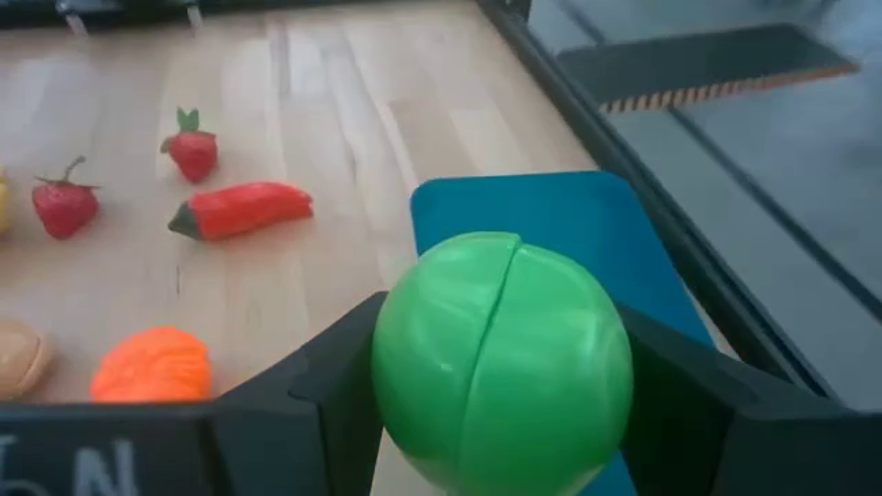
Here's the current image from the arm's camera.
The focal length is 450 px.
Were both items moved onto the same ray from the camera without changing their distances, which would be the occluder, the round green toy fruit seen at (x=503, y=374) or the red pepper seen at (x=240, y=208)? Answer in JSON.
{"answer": "the round green toy fruit"}
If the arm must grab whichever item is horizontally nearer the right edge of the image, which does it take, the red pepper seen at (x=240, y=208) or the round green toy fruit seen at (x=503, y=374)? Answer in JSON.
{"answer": "the round green toy fruit"}
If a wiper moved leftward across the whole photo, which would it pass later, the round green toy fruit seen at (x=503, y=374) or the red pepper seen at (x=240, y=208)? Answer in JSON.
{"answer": "the red pepper"}
